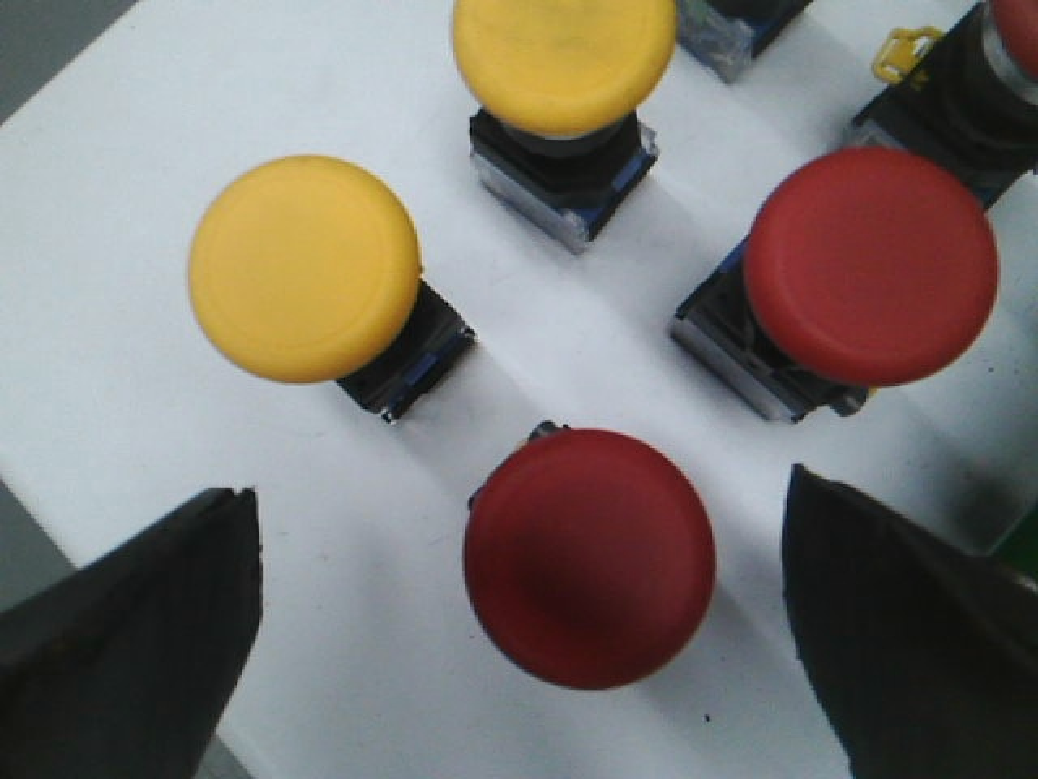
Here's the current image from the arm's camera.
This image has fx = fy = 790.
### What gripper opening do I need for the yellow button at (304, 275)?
About 3.7 cm across.

